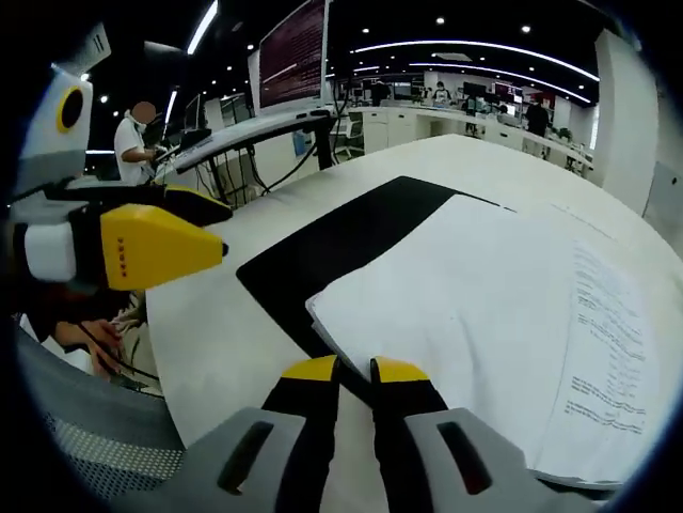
I'm trying to figure out if the point at (472, 199) or the point at (498, 404) is closer to the camera. Which?
Answer:
point at (498, 404)
I'm trying to figure out if the point at (419, 336) or the point at (439, 168) is closer to the camera. Which?
Answer:
point at (419, 336)
The point at (253, 332) — depth, in metres?
Answer:
0.157
What is the distance between the point at (472, 199) and the point at (419, 336), measured point to point, in metres?
Answer:
0.248
